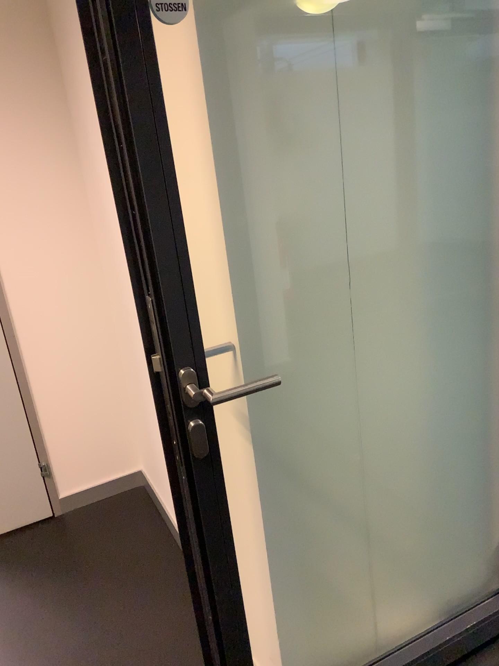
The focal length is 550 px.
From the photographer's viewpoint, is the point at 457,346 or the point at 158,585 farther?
the point at 158,585

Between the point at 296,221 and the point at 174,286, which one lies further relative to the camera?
the point at 296,221

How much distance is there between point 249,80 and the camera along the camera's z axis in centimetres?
101

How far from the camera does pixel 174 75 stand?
1.06 metres

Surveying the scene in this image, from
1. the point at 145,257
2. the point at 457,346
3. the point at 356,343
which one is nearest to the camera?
the point at 145,257

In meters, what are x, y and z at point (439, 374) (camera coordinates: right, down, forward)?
(0.48, 0.12, 1.38)

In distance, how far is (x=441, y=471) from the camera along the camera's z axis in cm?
147

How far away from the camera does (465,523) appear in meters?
1.56

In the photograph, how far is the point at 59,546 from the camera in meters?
2.27

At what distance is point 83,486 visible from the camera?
2555 millimetres

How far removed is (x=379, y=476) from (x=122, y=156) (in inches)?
38.3

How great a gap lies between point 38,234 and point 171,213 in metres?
1.52

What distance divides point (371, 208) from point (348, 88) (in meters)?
0.24

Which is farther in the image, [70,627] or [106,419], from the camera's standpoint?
[106,419]

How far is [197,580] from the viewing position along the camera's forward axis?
3.62 ft

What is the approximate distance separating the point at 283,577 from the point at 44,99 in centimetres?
188

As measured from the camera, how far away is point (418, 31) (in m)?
1.13

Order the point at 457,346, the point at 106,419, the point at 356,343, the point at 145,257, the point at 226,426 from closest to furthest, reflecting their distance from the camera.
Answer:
the point at 145,257 < the point at 226,426 < the point at 356,343 < the point at 457,346 < the point at 106,419

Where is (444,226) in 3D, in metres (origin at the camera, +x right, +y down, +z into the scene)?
(0.45, -0.23, 1.28)

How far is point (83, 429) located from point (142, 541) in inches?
22.6

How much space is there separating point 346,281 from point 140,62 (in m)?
0.61

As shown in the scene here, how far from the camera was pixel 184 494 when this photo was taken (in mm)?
1035

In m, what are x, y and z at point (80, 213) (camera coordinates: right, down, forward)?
(-0.68, -0.45, 2.24)
